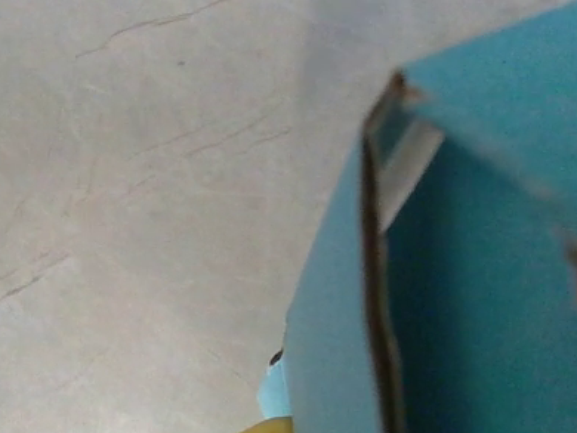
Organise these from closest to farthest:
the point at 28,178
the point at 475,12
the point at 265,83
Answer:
the point at 28,178 → the point at 265,83 → the point at 475,12

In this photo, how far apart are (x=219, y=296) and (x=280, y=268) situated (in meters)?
0.019

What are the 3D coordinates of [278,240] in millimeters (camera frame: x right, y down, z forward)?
(-3, 7, 165)

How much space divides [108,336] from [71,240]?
1.05 inches

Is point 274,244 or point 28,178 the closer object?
point 28,178

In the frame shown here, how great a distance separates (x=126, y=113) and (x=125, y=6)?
0.93 inches

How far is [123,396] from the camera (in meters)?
0.152

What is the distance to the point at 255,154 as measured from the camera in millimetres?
156

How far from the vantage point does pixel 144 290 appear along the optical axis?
149 millimetres

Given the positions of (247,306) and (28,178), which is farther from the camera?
(247,306)

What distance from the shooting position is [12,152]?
129mm

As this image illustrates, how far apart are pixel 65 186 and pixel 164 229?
26 millimetres

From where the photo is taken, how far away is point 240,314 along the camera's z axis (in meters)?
0.164

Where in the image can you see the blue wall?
[511,370]

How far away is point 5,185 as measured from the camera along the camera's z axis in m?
0.130

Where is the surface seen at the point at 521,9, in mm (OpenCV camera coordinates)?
(77, -69, 191)

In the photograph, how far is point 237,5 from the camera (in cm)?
14.6

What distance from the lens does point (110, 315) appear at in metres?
0.146
